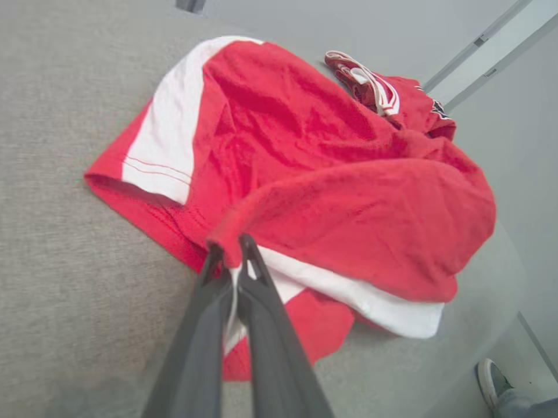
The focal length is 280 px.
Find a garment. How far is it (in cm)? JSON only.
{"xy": [251, 152], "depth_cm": 21.5}
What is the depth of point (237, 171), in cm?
20.8
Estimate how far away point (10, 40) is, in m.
0.19
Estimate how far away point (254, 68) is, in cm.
21.1
